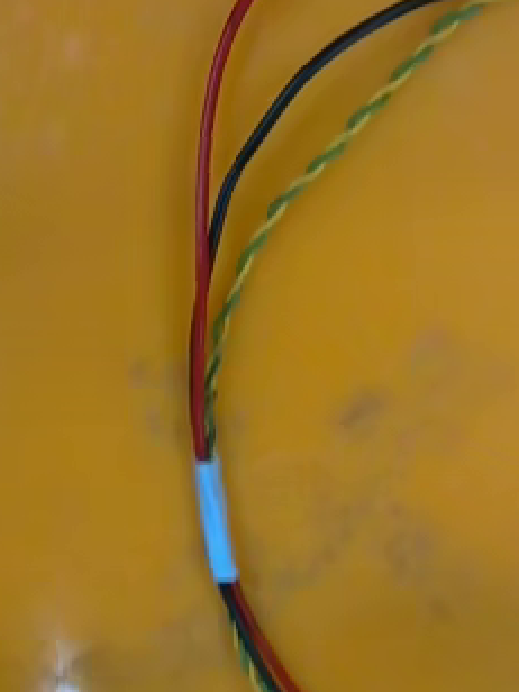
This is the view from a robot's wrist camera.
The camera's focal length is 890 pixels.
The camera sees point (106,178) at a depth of 13.9 centimeters.
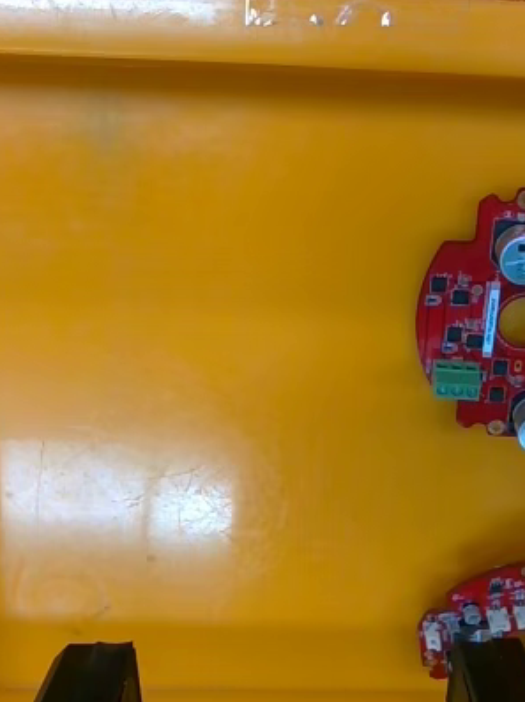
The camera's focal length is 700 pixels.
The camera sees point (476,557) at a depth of 28.7 centimeters.
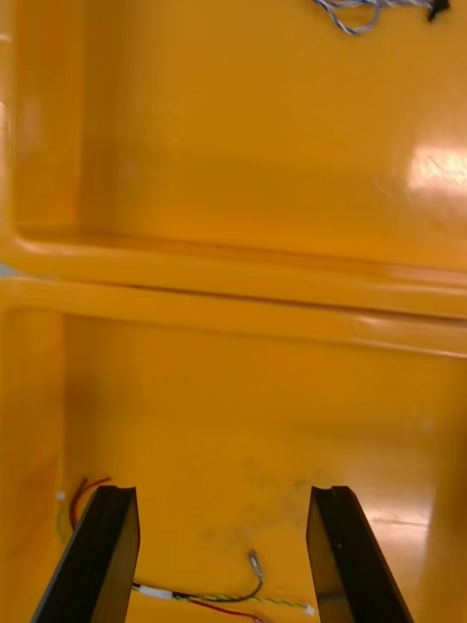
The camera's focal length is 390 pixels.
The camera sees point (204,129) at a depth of 21.7 centimeters.
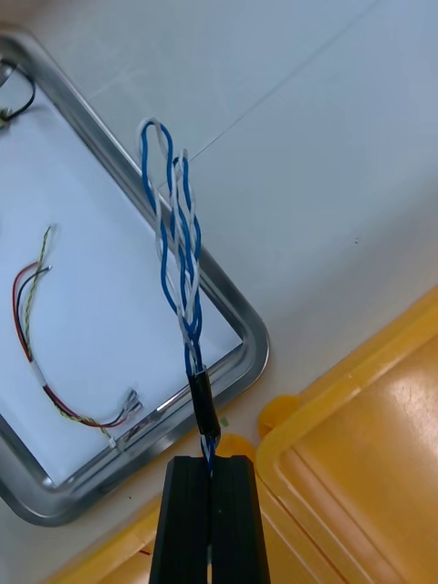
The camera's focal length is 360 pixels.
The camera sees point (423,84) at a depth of 29.0 centimeters.
